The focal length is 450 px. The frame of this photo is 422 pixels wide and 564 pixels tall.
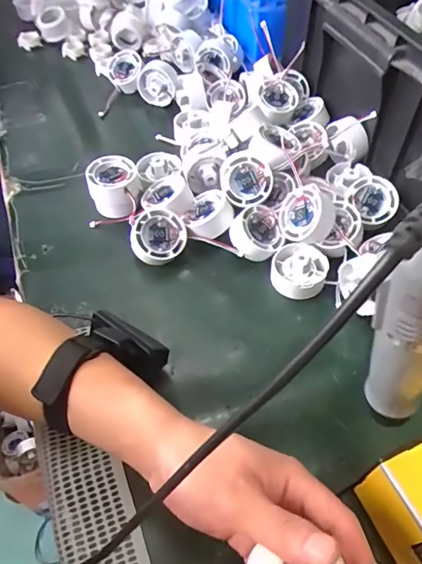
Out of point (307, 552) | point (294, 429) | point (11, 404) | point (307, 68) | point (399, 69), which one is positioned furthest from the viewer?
point (307, 68)

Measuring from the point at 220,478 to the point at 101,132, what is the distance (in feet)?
1.82

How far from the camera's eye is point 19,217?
502mm

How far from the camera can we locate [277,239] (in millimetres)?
459

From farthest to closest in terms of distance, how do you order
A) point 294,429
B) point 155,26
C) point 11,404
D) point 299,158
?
point 155,26 > point 299,158 > point 294,429 > point 11,404

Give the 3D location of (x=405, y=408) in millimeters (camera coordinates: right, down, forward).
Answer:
(116, 76, 269)

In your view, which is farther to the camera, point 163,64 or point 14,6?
point 14,6

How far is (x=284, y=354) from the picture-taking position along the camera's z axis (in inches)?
16.67

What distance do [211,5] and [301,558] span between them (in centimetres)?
76.7

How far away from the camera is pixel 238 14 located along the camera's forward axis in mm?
669

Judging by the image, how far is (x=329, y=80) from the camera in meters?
0.56

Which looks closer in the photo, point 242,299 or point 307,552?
point 307,552

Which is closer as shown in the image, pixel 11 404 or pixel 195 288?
pixel 11 404

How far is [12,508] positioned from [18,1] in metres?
1.01

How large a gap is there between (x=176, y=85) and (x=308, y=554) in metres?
0.56

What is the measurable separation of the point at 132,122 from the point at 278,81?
0.21 m

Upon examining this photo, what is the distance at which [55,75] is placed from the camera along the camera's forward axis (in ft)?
2.25

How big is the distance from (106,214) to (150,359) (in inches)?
7.70

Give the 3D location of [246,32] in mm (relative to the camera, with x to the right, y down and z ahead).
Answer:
(53, -370, 665)

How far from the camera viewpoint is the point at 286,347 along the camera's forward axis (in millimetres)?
425

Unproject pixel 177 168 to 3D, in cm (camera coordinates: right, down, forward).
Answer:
(-3.9, -13.3, 52.6)

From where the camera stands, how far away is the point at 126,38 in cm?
71.9

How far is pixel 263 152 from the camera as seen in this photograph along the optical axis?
0.48 metres
